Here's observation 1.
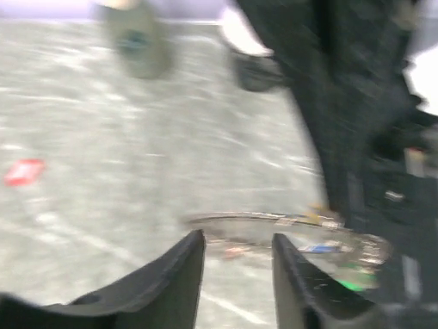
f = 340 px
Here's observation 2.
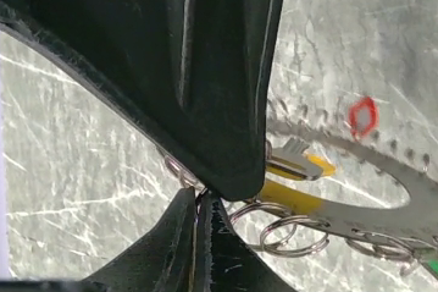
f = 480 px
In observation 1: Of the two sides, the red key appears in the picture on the left.
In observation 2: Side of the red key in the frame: right.
